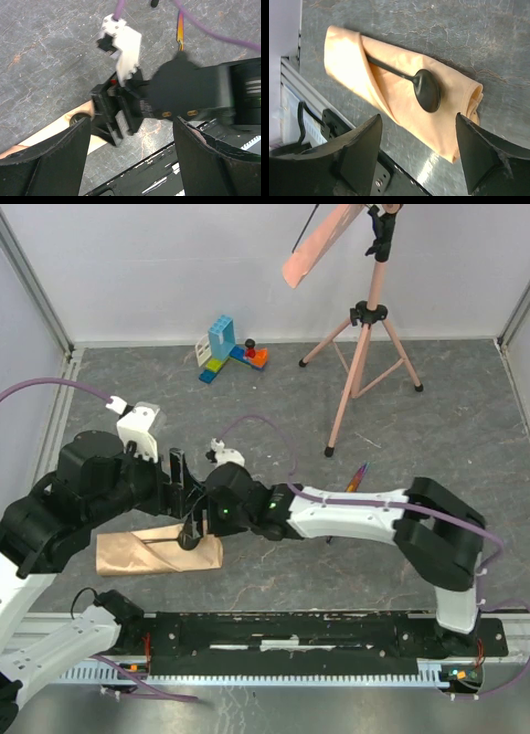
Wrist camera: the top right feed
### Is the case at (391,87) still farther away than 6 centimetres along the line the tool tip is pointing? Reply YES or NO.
YES

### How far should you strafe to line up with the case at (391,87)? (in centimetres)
Left: 3.7 centimetres

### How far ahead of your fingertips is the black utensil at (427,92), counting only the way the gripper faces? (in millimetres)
47 millimetres

